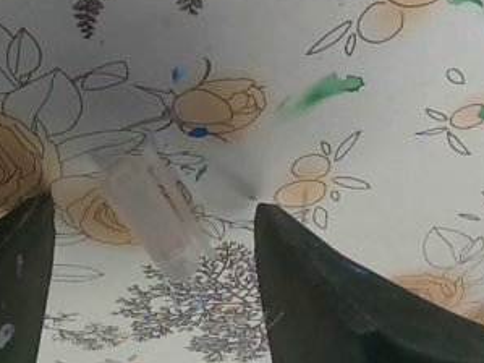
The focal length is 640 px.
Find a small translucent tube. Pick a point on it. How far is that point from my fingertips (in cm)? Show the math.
Where the fingertips would meet: at (151, 214), depth ≈ 14.9 cm
Small translucent tube: at (140, 183), depth ≈ 14.2 cm
Ahead = object depth - fingertip depth = 14.2 - 14.9 = -0.7 cm
Right of the fingertips ≈ -0.2 cm
Down from the fingertips ≈ -0.8 cm
Total distance = √(ahead² + right² + down²) = √((-0.7)² + (-0.2)² + (-0.8)²) = 1.1 cm
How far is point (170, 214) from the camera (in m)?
0.146
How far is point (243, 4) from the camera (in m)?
0.113
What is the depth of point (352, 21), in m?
0.118
